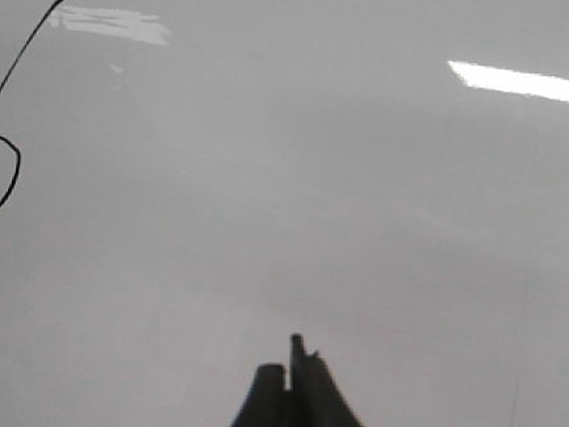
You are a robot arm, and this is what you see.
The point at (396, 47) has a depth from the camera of 308 millimetres.
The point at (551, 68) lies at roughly 288 millimetres from the camera.
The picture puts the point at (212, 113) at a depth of 341 millimetres.
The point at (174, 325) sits 363 millimetres from the camera.
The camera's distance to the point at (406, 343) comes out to 323 millimetres.
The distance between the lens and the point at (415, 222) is 315 millimetres.
